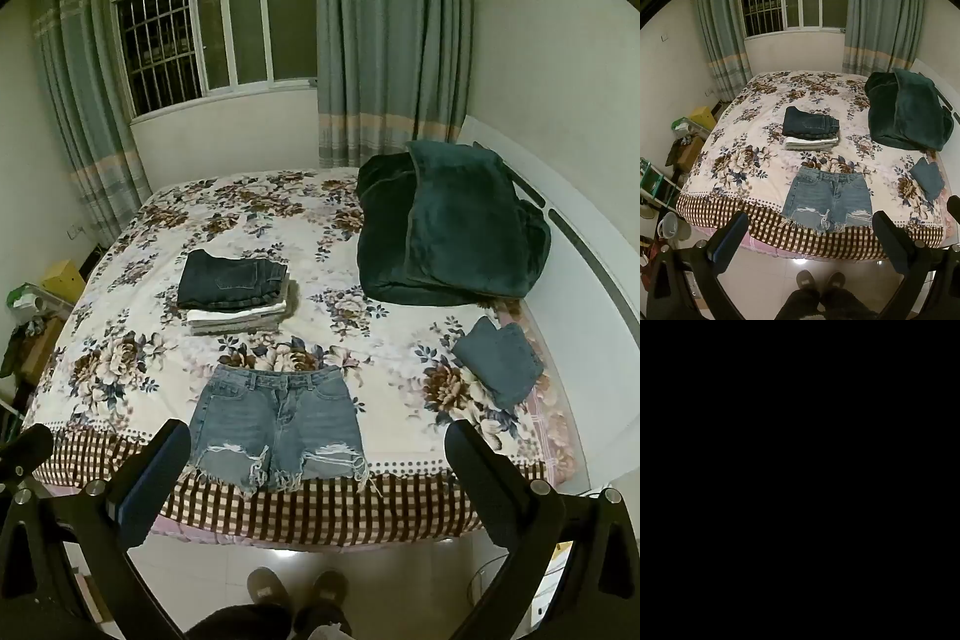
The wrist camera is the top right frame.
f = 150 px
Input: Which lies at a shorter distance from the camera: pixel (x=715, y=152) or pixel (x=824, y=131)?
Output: Pixel (x=824, y=131).
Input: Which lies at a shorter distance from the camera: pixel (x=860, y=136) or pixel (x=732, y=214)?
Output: Pixel (x=732, y=214).
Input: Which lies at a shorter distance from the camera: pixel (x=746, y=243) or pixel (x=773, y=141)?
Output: Pixel (x=746, y=243).
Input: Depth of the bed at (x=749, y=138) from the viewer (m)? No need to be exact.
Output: 0.99 meters.
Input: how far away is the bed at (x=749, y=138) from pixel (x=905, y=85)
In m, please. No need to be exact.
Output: 1.18 meters.
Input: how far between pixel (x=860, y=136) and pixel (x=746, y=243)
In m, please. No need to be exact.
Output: 0.94 meters.
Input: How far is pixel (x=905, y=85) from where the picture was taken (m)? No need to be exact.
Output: 0.79 meters.
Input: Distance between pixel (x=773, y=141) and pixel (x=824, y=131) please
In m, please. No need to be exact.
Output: 0.34 meters.
